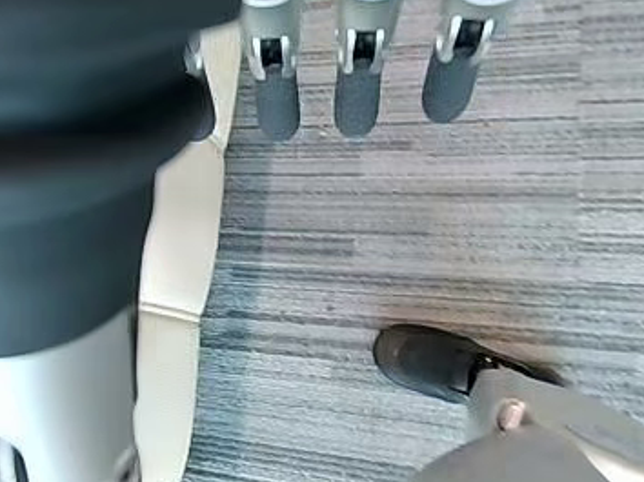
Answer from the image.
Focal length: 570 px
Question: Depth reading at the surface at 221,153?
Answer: 61.1 centimetres.

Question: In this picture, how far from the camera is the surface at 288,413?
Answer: The depth is 63.9 centimetres.

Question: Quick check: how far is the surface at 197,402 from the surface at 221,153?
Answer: About 29.2 centimetres, straight-line.

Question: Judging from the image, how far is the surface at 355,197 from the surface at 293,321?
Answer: Best guess: 15.8 centimetres.

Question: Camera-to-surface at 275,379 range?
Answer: Roughly 64.8 centimetres from the viewpoint.

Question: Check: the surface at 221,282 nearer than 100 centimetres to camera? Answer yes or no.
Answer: yes

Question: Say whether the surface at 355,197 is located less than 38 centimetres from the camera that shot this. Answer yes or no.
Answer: no

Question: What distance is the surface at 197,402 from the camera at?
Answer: That's 66.1 centimetres.

